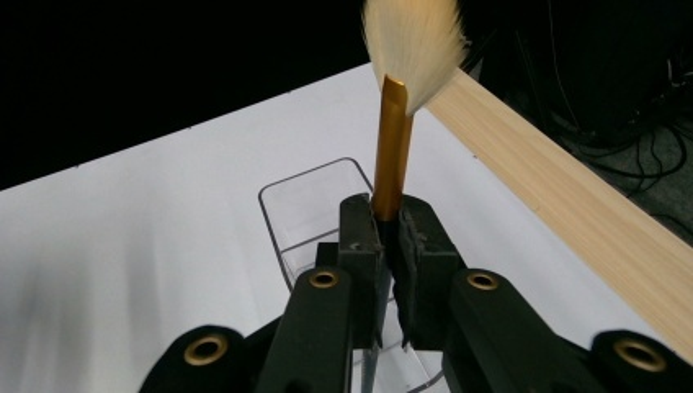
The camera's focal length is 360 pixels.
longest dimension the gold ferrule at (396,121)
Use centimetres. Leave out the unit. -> 3.6
